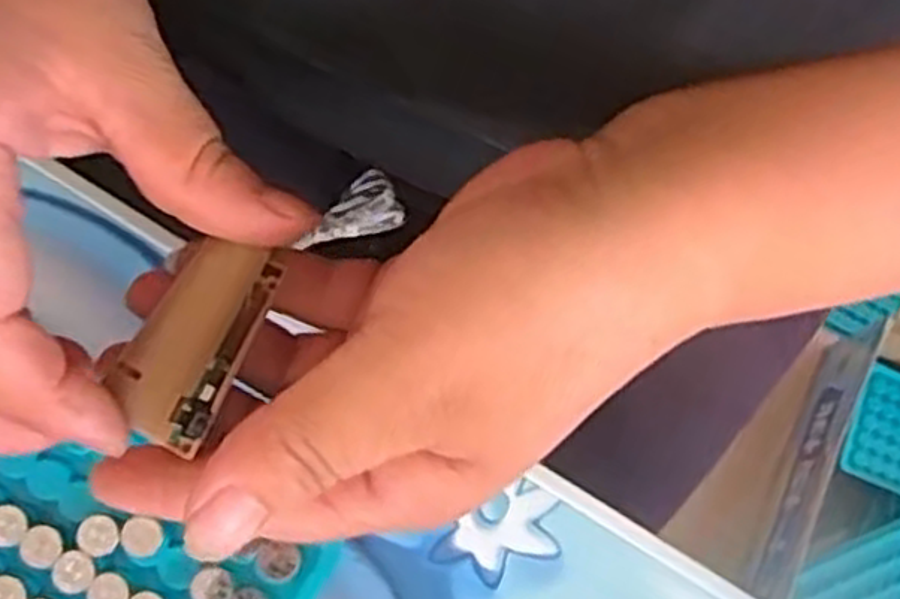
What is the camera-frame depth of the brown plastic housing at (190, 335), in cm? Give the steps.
Edge pixels: (228, 241), (137, 439)
Real size across the view ≈ 4.9 cm
Size in pixels = √((228 − 137)² + (439 − 241)²) = 218 px
Focal length ≈ 1020 px
Distance from the camera = focal length × real size / size in pixels = 1020 × 4.9 / 218 = 22.9 cm
